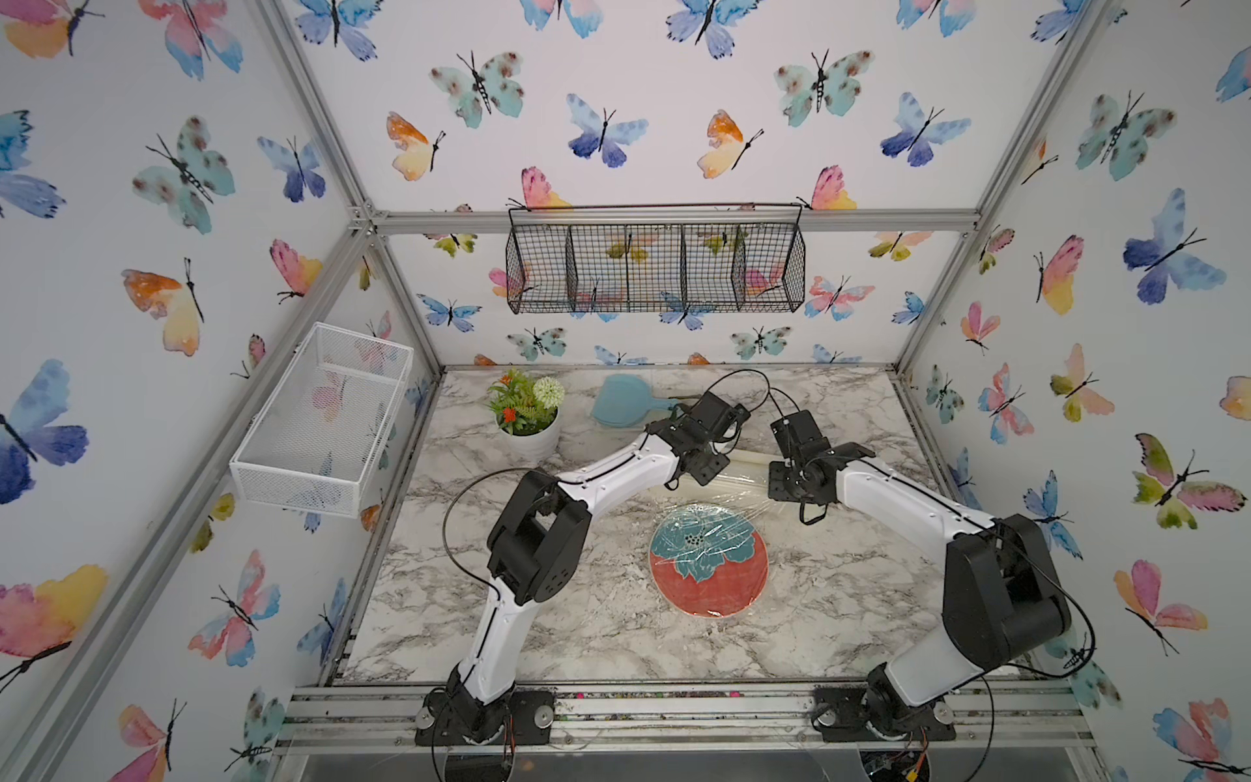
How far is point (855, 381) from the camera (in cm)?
120.6
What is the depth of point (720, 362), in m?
1.267
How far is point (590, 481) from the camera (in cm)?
56.9
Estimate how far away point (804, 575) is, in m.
0.901
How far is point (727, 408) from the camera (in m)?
0.746
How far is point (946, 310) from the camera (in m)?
1.099
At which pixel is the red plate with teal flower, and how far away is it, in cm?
(707, 562), 90.3 cm
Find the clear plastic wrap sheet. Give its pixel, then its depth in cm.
(706, 561), 90.3 cm
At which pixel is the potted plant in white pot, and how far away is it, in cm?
(526, 409), 94.1 cm
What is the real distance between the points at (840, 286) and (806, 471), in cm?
60.1
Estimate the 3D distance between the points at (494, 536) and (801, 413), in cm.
46.5
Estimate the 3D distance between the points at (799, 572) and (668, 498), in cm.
28.0
